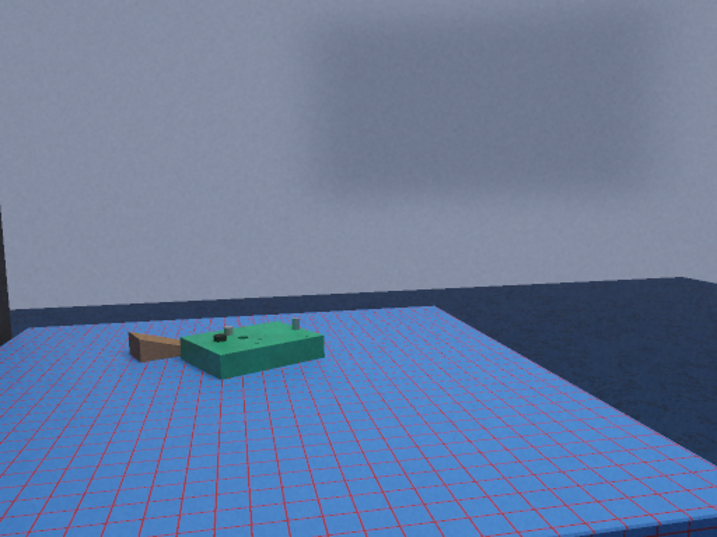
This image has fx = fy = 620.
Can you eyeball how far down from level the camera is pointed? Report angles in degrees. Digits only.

7

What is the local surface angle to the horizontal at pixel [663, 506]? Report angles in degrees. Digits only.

0

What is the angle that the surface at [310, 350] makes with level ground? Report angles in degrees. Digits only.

90

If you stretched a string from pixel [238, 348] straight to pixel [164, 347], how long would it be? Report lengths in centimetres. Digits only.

17.7

